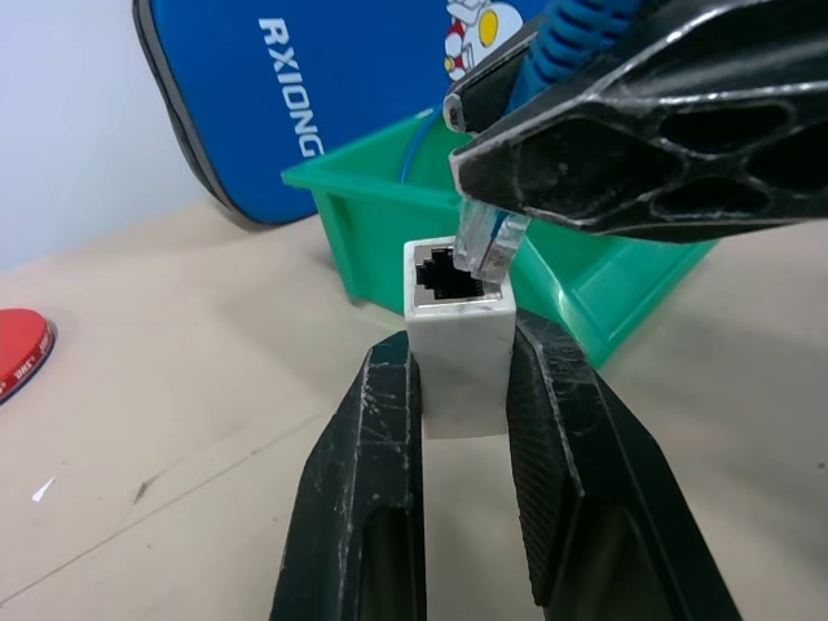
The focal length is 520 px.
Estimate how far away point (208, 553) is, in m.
0.157
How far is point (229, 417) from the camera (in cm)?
21.0
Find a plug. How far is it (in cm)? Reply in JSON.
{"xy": [458, 316], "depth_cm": 7.7}
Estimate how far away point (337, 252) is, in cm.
24.4
